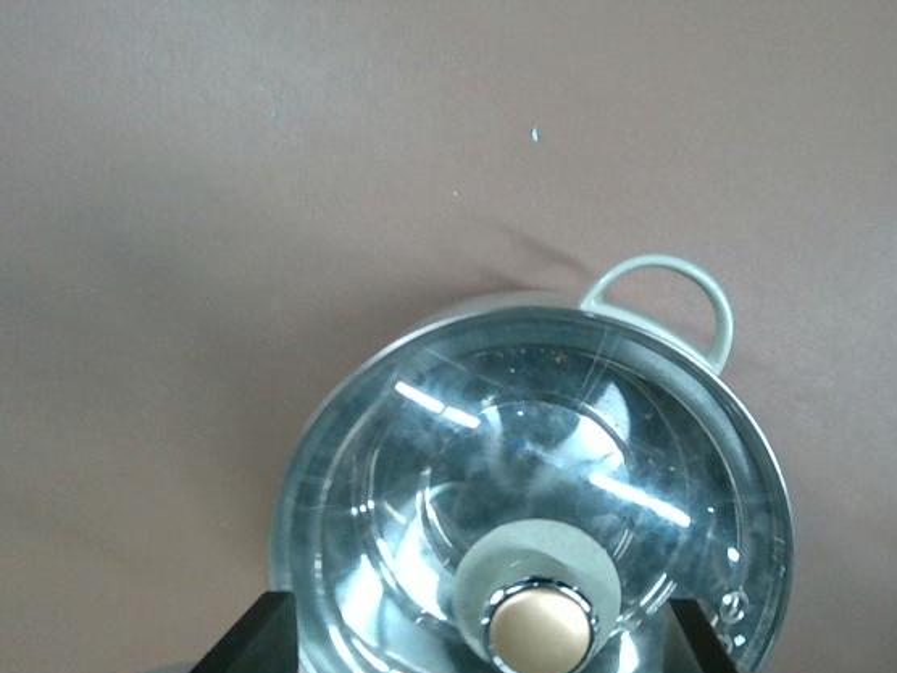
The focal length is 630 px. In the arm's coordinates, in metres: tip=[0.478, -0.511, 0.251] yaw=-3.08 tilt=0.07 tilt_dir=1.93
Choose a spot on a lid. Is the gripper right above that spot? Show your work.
Lid: at (486, 423)
Going straight down, the gripper lands at: (497, 428)
Gap right in the image ≈ -0.004 m
Gap up in the image ≈ 0.021 m
Image right, in the arm's axes = (cos(yaw), sin(yaw)) = (cos(-3.08), sin(-3.08)) = (-0.998, -0.062)
Image up, in the arm's axes = (-sin(yaw), cos(yaw)) = (0.062, -0.998)
Move = gap right × image right + gap up × image up = -0.004 × (-0.998, -0.062) + 0.021 × (0.062, -0.998) = (0.005, -0.021) m
Goal = tip + move = (0.478, -0.511) + (0.005, -0.021) = (0.483, -0.532) m
Length of the move = √(0.005² + (-0.021)²) = 0.022 m
Lined up (within 0.02 m)? 0.022 ≥ 0.02, so no
